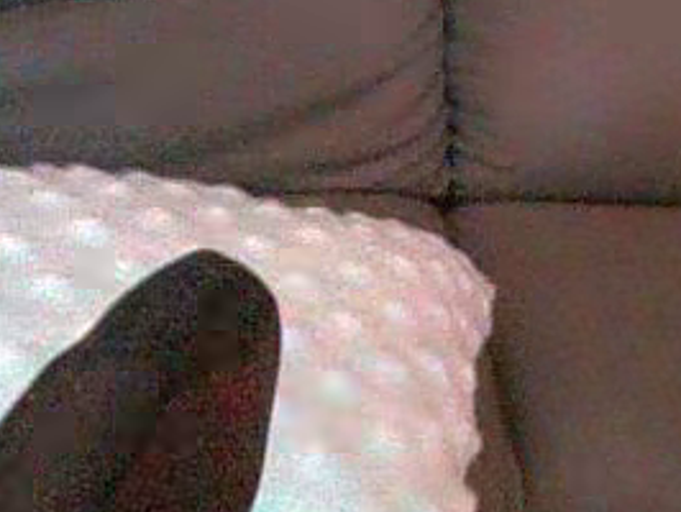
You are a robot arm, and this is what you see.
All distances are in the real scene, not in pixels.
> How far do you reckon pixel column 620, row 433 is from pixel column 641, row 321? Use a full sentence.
The Euclidean distance from pixel column 620, row 433 to pixel column 641, row 321 measures 8.3 cm.
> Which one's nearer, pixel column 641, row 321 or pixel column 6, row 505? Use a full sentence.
When pixel column 641, row 321 and pixel column 6, row 505 are compared by distance to the camera, the closer is pixel column 6, row 505.
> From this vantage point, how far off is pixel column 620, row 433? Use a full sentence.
The z-distance from the camera to pixel column 620, row 433 is 37.8 cm.
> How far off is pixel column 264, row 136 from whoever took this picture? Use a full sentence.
The distance between the camera and pixel column 264, row 136 comes out to 55.1 cm.
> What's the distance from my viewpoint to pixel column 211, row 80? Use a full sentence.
From the lens, pixel column 211, row 80 is about 54.4 cm away.
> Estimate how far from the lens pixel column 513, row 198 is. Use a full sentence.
The camera sees pixel column 513, row 198 at a depth of 57.8 cm.
